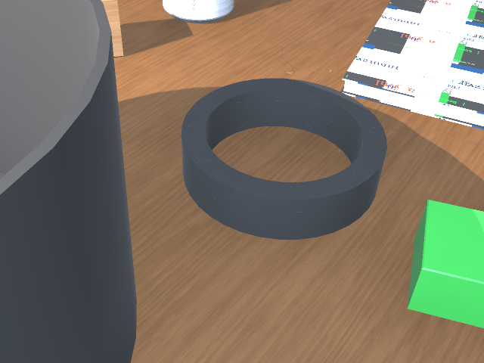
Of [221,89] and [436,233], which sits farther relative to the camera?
[221,89]

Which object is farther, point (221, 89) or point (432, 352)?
point (221, 89)

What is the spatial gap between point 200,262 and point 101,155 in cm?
11.2

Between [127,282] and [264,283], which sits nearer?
[127,282]

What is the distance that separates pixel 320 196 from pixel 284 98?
85 mm

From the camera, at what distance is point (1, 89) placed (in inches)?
9.61

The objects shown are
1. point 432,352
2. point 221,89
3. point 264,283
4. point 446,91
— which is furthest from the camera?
point 446,91

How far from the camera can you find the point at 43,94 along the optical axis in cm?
23.3

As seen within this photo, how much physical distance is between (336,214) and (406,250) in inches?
1.36

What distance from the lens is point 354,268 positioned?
0.800ft

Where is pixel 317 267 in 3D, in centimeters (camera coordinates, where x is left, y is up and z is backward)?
(-3.2, -3.6, -24.4)

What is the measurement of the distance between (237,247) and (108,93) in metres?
0.123

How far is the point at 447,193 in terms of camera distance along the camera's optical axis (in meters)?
0.283

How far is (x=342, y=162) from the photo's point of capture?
29.8cm

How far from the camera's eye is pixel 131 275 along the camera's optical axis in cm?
20.3

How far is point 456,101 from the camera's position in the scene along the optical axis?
328 millimetres

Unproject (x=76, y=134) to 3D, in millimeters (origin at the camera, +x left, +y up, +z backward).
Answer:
(35, 10, -123)

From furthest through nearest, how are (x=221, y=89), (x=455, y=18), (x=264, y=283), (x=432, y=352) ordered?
1. (x=455, y=18)
2. (x=221, y=89)
3. (x=264, y=283)
4. (x=432, y=352)

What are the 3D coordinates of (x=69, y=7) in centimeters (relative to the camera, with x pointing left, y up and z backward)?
(5.7, 5.7, -18.8)

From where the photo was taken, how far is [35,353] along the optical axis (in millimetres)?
132

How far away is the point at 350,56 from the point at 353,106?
0.336 feet

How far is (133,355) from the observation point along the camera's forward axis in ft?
0.685

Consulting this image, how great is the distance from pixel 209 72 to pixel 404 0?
6.81 inches
